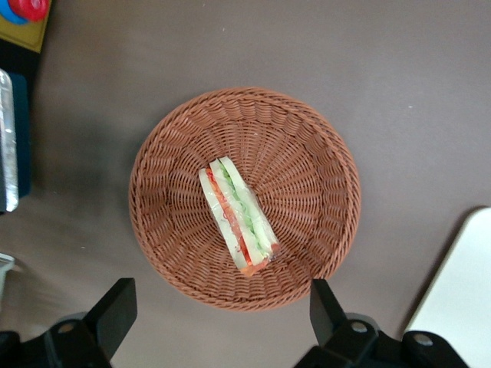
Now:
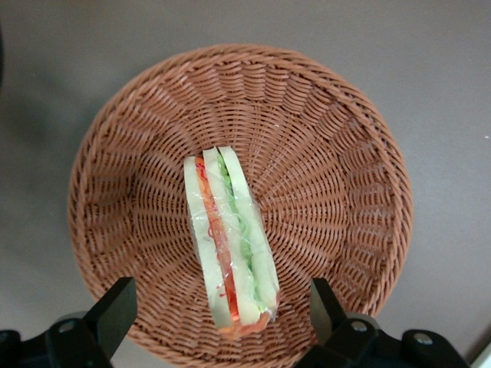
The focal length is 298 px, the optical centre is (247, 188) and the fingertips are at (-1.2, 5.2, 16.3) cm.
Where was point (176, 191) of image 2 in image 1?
[197, 193]
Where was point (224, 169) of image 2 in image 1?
[225, 172]
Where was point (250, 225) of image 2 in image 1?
[248, 206]
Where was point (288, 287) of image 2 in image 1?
[289, 243]
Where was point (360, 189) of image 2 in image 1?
[323, 165]
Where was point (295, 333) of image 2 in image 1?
[299, 273]
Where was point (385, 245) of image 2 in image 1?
[345, 200]
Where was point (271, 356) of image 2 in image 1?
[285, 290]
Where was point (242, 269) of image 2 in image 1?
[248, 234]
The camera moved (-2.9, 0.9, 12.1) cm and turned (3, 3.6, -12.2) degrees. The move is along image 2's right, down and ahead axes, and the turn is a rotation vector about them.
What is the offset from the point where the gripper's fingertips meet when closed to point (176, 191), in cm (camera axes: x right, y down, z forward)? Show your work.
Same point in image 1: (197, 193)
Lens distortion: small
Without the rotation = (197, 193) rotated by (-3, -3.6, 12.2) degrees = (176, 196)
Parallax in y = 196 - 191 = 5 px, too small to triangulate
Depth by eye ~ 28.8 cm
Right of the camera = (x - centre x) * depth / focal length = (176 - 247) * 28.8 / 298 = -6.9 cm
Down from the camera = (y - centre y) * depth / focal length = (191 - 188) * 28.8 / 298 = 0.3 cm
Offset = (right, down, depth) - fingertips = (-6.9, 0.3, 28.8) - (-1.2, 5.2, 16.3) = (-5.7, -4.9, 12.5) cm
Between the fingers? no
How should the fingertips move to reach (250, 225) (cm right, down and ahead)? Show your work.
Same point in image 1: (248, 206)
Lens distortion: small
Without the rotation = (248, 206) rotated by (-3, -3.6, 12.2) degrees = (224, 219)
Parallax in x = 224 - 250 = -26 px
Pixels from centre = 224 - 247 = -23 px
Depth = (focal length * move right - pixels from centre * move ahead) / parallax = (298 * (-2.9) - (-23) * 12.1) / (-26) = (-864.2 - (-278.3)) / (-26) = -585.9 / (-26) = 22.5 cm
Right of the camera = (x - centre x) * depth / focal length = (250 - 247) * 22.5 / 298 = 0.2 cm
Down from the camera = (y - centre y) * depth / focal length = (225 - 188) * 22.5 / 298 = 2.8 cm
Offset = (right, down, depth) - fingertips = (0.2, 2.8, 22.5) - (-1.2, 5.2, 16.3) = (1.4, -2.4, 6.2) cm
Between the fingers? no
